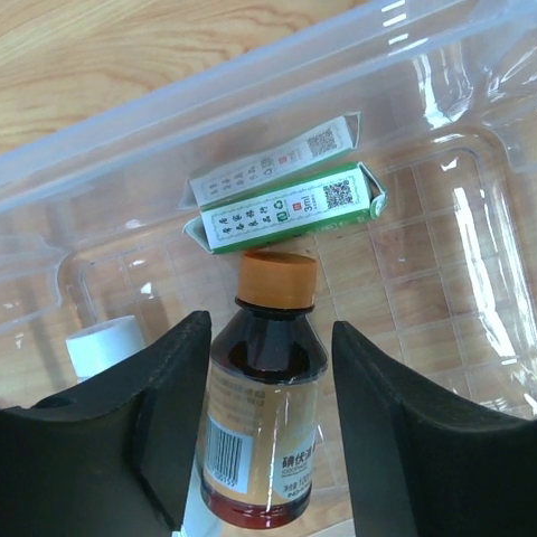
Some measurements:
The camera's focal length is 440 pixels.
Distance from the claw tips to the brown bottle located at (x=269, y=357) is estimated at 0.4 in.
